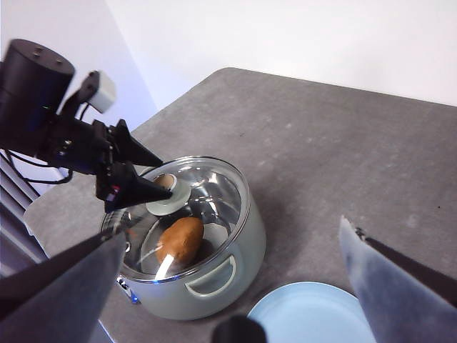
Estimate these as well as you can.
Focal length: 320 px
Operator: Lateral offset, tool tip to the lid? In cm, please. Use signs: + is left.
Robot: +4.1
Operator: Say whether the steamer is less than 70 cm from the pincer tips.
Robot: Yes.
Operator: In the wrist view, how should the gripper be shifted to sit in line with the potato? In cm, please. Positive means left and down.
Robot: +8.2, +20.5
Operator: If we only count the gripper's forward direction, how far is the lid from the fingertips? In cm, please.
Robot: 41.3
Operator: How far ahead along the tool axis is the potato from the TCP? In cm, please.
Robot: 30.6
